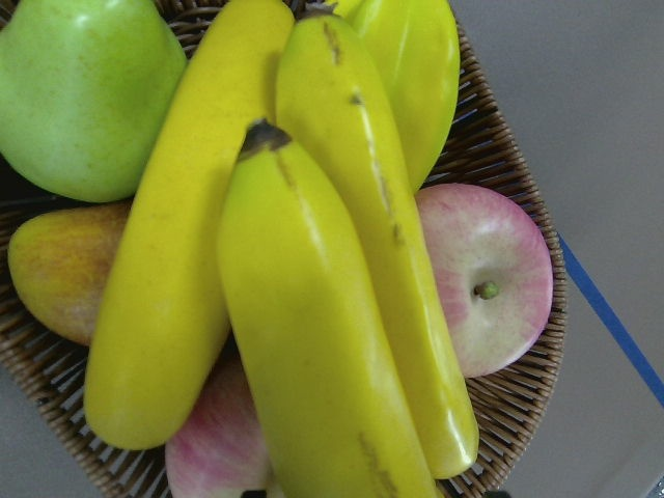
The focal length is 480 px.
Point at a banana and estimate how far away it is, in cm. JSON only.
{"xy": [328, 77], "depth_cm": 14.1}
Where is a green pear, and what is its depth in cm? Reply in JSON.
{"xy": [90, 67], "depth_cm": 14.4}
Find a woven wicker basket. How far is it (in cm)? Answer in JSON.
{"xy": [480, 155], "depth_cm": 23.7}
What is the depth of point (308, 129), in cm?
14.2
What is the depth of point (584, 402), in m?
0.298
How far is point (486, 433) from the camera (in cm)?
23.6
